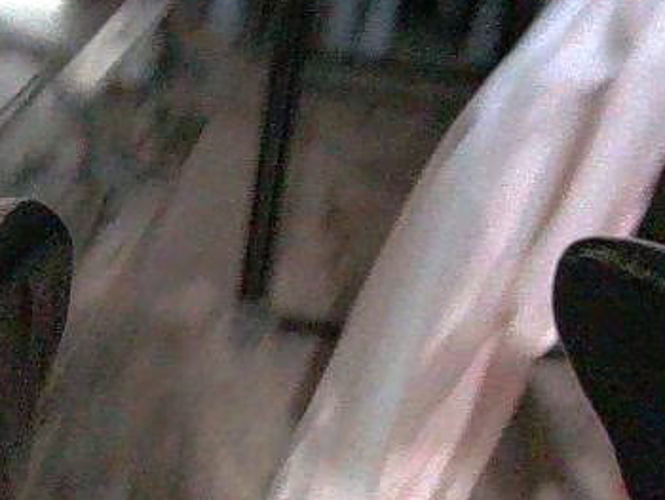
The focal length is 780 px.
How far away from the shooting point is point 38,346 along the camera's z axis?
0.09 metres

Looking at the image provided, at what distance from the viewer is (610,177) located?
0.36 meters

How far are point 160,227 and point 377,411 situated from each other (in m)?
0.80

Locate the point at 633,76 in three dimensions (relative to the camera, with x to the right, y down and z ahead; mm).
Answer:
(124, -72, 329)

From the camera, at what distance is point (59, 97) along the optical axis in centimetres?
102.0

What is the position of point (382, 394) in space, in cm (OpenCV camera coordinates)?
(2.3, 6.8, 37.1)

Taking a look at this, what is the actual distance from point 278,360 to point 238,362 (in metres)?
0.05

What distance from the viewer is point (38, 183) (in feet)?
3.70

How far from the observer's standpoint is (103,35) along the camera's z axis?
1.16 metres

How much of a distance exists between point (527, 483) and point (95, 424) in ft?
1.67

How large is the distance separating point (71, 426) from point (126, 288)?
0.22 meters

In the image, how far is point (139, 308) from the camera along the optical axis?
0.99 metres

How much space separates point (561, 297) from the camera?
105 millimetres

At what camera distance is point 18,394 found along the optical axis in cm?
8.3

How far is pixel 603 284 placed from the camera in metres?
0.10

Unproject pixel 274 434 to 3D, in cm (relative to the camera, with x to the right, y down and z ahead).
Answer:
(-7.0, 21.4, 90.7)

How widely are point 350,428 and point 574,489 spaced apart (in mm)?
665

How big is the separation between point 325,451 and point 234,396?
1.796 ft
